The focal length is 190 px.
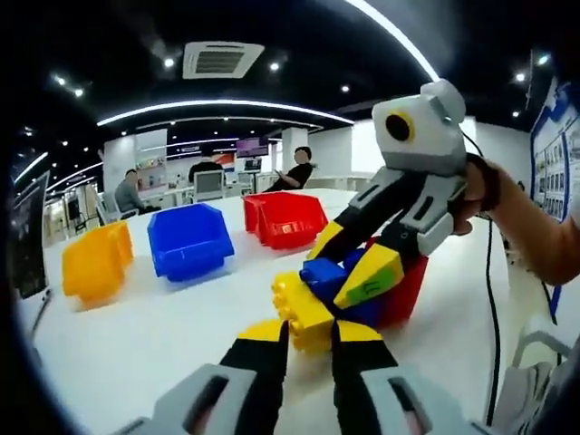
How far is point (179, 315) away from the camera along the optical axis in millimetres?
155

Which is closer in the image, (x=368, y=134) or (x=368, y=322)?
(x=368, y=322)

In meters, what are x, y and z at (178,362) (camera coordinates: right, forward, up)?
(-0.100, 0.102, -0.103)

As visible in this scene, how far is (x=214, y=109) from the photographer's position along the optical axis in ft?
10.972

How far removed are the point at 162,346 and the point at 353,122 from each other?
5973mm

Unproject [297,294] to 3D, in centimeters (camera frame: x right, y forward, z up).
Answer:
(-0.4, 12.5, -4.1)

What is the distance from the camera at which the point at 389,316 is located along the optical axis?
0.154 m

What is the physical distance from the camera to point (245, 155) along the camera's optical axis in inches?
119.88

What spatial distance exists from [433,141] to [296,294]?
147mm

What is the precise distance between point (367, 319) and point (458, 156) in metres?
0.144

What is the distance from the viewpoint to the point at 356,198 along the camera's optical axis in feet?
0.555

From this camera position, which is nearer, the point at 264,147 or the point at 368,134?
the point at 264,147

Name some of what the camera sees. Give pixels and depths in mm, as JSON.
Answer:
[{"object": "yellow block", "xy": [304, 312], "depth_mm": 111}]

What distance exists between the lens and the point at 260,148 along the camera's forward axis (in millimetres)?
2998

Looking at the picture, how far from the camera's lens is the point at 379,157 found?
4.530 meters

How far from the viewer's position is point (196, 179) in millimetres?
2169

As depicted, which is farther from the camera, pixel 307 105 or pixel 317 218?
pixel 307 105

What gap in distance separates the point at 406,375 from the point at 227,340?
0.464ft
